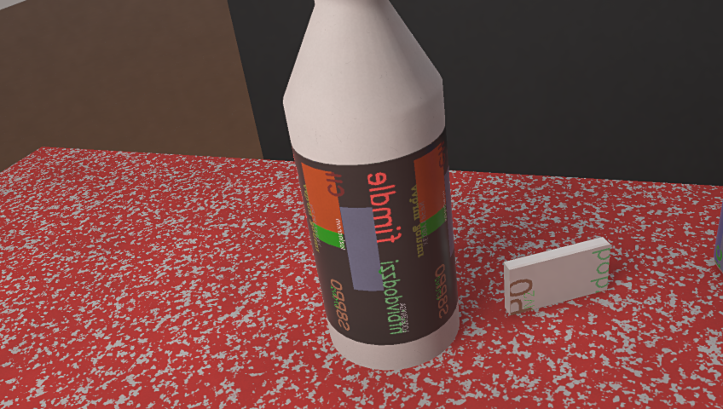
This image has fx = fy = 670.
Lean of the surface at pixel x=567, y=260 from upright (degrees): 0
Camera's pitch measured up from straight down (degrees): 60
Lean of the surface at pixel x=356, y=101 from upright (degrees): 28
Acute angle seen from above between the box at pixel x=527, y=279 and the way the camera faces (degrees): 81
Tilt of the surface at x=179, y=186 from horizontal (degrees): 0
